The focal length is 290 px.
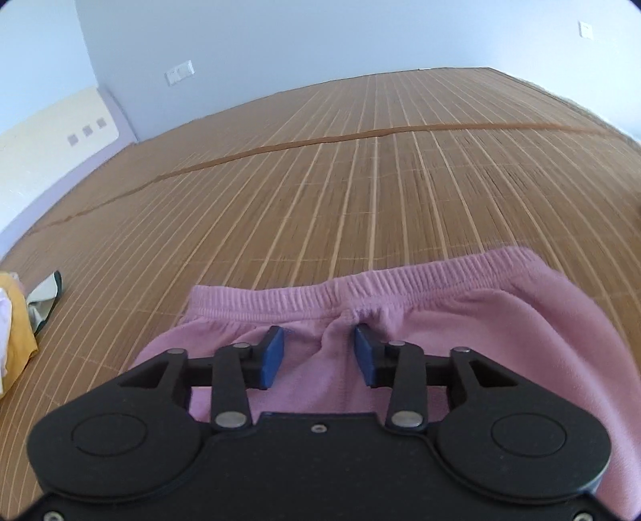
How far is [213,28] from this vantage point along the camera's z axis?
0.998 m

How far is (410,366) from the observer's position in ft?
0.252

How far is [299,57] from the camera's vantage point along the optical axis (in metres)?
1.074

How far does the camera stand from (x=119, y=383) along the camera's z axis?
62 mm

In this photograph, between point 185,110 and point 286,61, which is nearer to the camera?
point 286,61

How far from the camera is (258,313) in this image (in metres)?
0.139

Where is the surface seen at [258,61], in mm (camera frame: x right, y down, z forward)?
(-265, -914, 1107)

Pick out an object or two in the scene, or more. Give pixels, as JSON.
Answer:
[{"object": "bamboo mat", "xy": [361, 168]}, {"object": "ribbed waistband", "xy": [401, 277]}]

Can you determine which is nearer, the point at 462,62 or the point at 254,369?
the point at 254,369

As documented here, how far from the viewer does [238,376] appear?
72 millimetres

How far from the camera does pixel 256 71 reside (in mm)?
1142

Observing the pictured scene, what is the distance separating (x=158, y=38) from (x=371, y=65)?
1076 mm

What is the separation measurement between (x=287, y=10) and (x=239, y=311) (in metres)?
1.353

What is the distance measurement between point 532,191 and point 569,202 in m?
0.030

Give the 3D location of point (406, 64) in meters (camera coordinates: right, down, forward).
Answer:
(0.383, -0.842, 1.021)

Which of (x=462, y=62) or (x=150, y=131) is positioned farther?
(x=150, y=131)

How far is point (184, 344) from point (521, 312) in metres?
0.152

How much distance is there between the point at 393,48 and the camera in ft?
3.220
